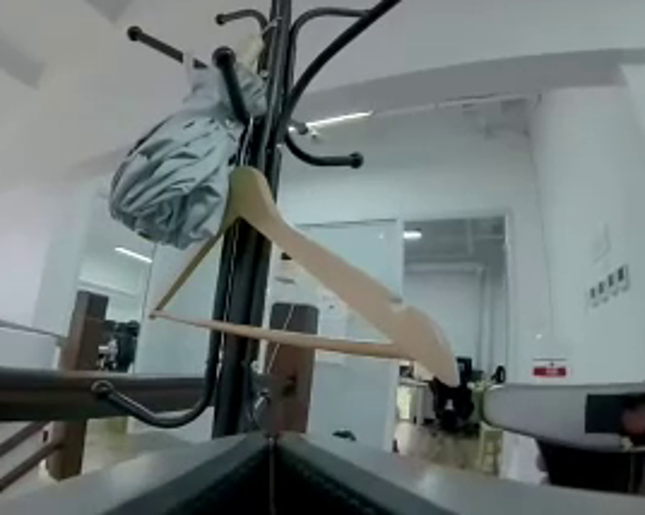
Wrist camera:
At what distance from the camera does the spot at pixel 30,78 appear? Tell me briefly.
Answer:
From the lens, the spot at pixel 30,78 is about 2.93 m away.
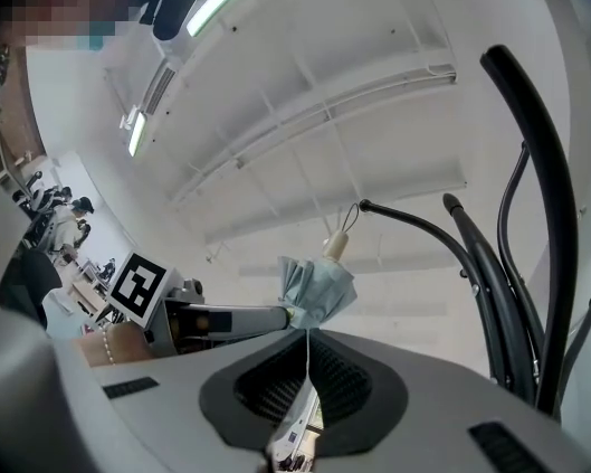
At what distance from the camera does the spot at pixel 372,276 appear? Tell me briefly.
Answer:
From the lens, the spot at pixel 372,276 is about 3.02 m away.
